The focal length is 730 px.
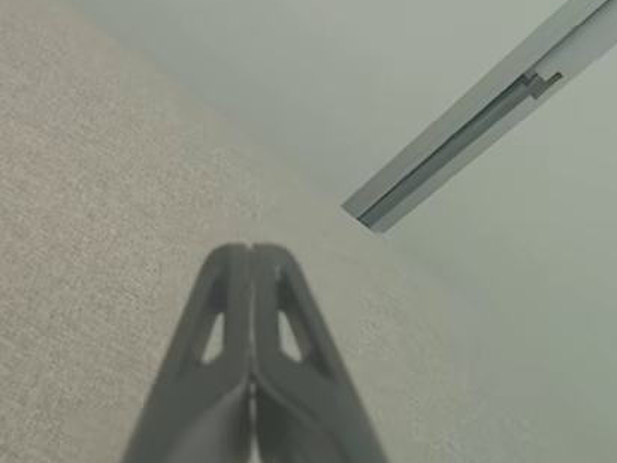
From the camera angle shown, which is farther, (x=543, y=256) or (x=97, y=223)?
(x=543, y=256)

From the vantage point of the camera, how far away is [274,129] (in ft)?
2.47

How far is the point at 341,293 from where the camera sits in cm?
38.6

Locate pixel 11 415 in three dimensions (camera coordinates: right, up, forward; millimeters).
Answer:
(-84, -52, 202)

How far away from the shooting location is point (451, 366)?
0.43 m

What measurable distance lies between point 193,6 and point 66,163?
42.7 centimetres

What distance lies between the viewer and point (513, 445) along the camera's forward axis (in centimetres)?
41.4

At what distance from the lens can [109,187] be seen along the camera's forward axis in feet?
0.99

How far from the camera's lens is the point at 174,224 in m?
0.32

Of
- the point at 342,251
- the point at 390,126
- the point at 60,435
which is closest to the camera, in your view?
the point at 60,435

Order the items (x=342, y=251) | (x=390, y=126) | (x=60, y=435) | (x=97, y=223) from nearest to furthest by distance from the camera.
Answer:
1. (x=60, y=435)
2. (x=97, y=223)
3. (x=342, y=251)
4. (x=390, y=126)

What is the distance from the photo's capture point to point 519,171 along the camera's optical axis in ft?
2.67

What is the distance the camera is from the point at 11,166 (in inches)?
10.56

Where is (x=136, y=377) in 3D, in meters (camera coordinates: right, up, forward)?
(-0.058, -0.049, 0.243)

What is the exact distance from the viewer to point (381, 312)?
40.6 centimetres

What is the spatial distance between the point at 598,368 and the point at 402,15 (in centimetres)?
54.9

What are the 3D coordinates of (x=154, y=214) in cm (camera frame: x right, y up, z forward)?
(-6.7, 0.7, 31.4)

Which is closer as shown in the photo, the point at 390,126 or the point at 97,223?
the point at 97,223

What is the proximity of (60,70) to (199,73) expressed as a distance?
382 millimetres

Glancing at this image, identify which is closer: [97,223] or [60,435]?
[60,435]

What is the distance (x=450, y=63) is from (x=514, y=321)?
0.36m

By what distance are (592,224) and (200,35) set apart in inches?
19.27

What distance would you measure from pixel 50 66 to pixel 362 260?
20.8 centimetres
